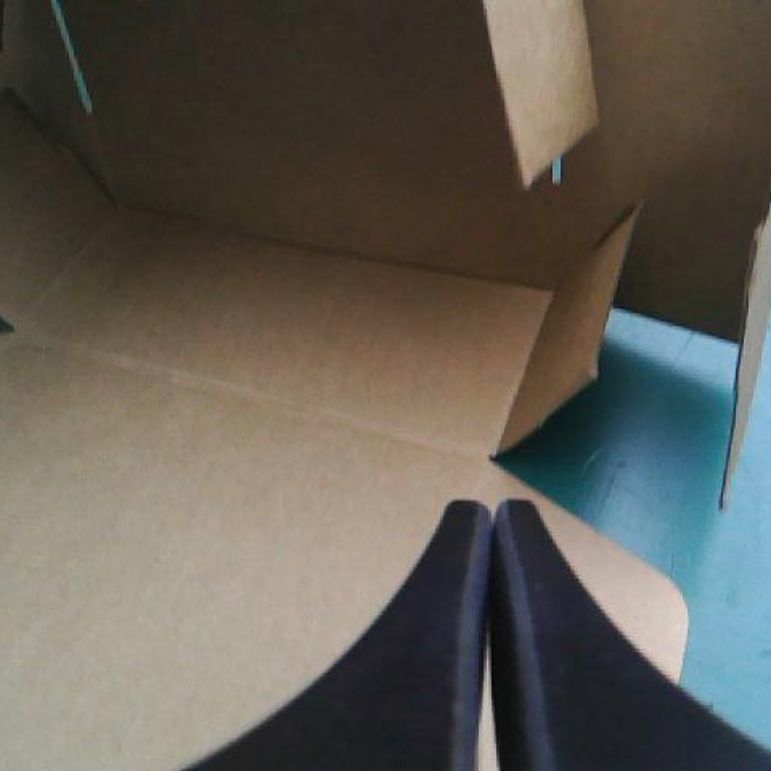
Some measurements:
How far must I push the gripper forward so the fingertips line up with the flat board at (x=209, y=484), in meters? 0.221 m.
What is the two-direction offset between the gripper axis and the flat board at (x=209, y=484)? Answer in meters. 0.129 m to the left / 0.117 m down.
